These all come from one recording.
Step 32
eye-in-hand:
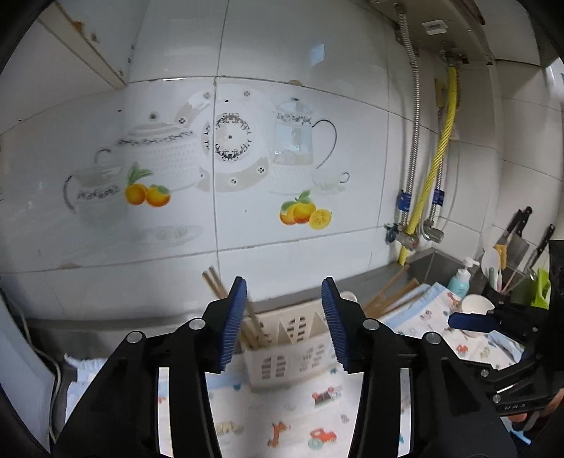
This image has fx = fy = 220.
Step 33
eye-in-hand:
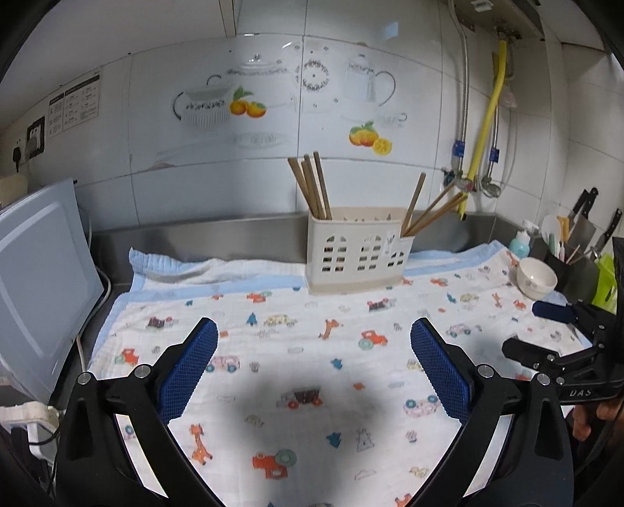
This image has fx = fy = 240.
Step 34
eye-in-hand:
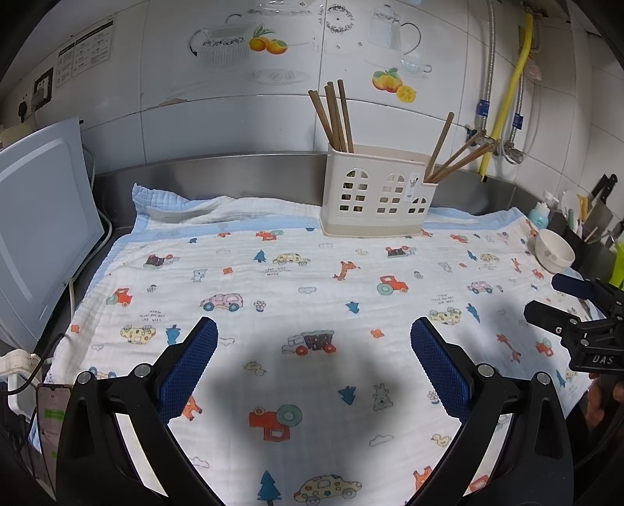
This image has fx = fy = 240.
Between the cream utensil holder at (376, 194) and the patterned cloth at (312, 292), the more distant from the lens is the cream utensil holder.
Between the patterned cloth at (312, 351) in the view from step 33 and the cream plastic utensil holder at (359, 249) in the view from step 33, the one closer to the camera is the patterned cloth.
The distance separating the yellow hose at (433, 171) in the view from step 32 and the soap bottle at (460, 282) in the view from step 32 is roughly 32.7 centimetres.
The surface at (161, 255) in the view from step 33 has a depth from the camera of 37.8 centimetres.
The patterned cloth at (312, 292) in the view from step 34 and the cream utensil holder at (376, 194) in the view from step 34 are 18.2 centimetres apart.
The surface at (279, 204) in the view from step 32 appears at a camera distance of 33.1 centimetres.
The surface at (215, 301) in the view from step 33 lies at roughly 38.7 centimetres from the camera.
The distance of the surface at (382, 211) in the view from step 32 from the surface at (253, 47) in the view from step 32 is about 40.0 centimetres.
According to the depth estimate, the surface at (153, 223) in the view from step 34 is 38.5 centimetres from the camera.
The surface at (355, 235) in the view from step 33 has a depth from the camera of 37.5 centimetres.
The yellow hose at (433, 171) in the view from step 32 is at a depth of 38.9 centimetres.
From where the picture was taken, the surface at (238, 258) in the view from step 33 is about 45.5 centimetres away.
